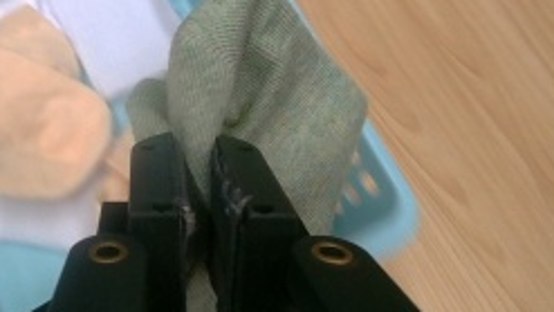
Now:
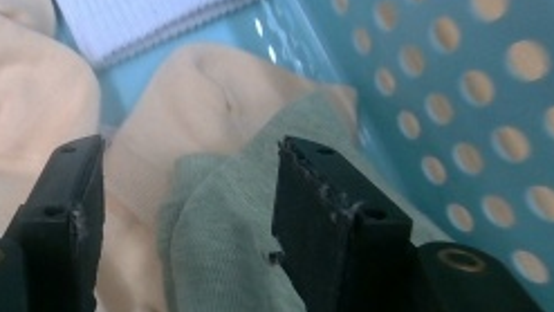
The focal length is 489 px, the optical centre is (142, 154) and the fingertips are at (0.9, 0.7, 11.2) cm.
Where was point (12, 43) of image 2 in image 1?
[59, 85]
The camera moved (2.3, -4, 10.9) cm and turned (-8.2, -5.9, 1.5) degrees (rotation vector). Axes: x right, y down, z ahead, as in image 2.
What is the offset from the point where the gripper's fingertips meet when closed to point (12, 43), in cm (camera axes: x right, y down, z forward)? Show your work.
In image 1: (59, 85)
Lens distortion: small
Corrected for the turn = (59, 85) rotated by (8.2, 5.9, -1.5) degrees = (106, 15)
Disparity in x = 106 − 12 = 94 px
Pixels from centre = 106 − 142 = -36 px
Depth = (focal length × move right − pixels from centre × move ahead) / disparity = (489 × 2.3 − (-36) × 10.9) / 94 = (1124.7 − (-392.4)) / 94 = 1517.1 / 94 = 16.1 cm
Right of the camera = (x − centre x) × depth / focal length = (12 − 142) × 16.1 / 489 = -4.3 cm
Down from the camera = (y − centre y) × depth / focal length = (43 − 154) × 16.1 / 489 = -3.7 cm
Offset = (right, down, depth) − fingertips = (-4.3, -3.7, 16.1) − (0.9, 0.7, 11.2) = (-5.2, -4.4, 4.9) cm
If I closed now, would that point be between the fingertips? no
